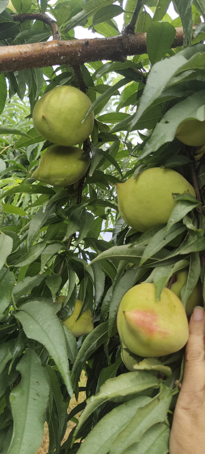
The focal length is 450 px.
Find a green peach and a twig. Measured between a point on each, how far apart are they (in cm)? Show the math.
Green peach: pixel (150, 197), depth ≈ 46.2 cm
Twig: pixel (196, 186), depth ≈ 50.5 cm
Offset in the image plane ≈ 5.8 cm
Depth offset = 50.5 - 46.2 = 4.3 cm
Straight-line distance = √(offset in the image plane² + depth offset²) = √(5.8² + 4.3²) = 7.2 cm
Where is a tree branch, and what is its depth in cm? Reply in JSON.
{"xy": [39, 18], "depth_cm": 63.1}
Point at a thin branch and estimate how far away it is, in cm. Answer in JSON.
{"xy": [72, 235], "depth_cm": 65.3}
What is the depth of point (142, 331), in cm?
40.4
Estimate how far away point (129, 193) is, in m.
0.480
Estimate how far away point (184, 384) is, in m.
0.435
